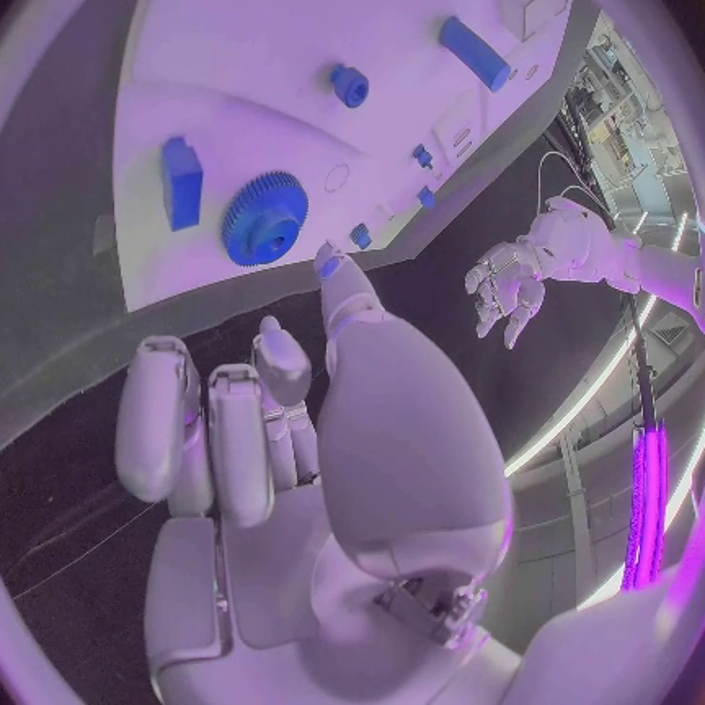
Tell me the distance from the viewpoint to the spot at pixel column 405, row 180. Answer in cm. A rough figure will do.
approximately 22 centimetres

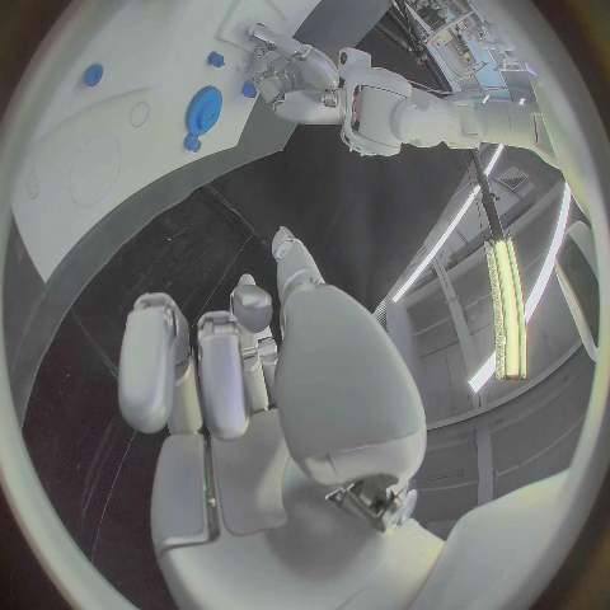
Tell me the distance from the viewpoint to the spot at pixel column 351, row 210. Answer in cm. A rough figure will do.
approximately 101 centimetres

